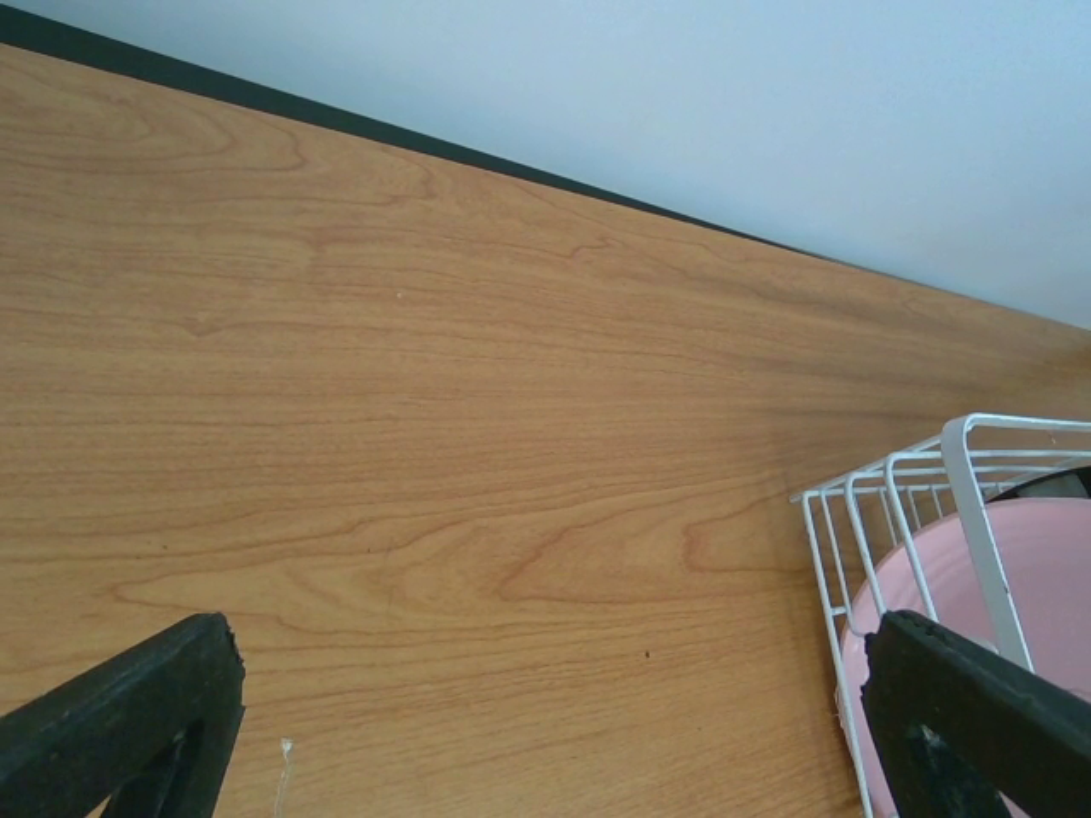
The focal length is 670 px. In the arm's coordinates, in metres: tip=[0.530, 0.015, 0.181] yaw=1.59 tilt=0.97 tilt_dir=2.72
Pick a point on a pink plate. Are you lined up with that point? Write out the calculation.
Pink plate: pixel (1040, 580)
Spot straight below the gripper: (292, 680)
Error right in the image ≈ 0.294 m
Error up in the image ≈ 0.041 m
Image right, in the arm's axes = (cos(yaw), sin(yaw)) = (cos(1.59), sin(1.59)) = (-0.019, 1.000)
Image up, in the arm's axes = (-sin(yaw), cos(yaw)) = (-1.000, -0.019)
Move = error right × image right + error up × image up = 0.294 × (-0.019, 1.000) + 0.041 × (-1.000, -0.019) = (-0.047, 0.293) m
Goal = tip + move = (0.530, 0.015) + (-0.047, 0.293) = (0.483, 0.308) m
Length of the move = √((-0.047)² + 0.293²) = 0.297 m
Lined up (within 0.02 m)? 0.297 ≥ 0.02, so no
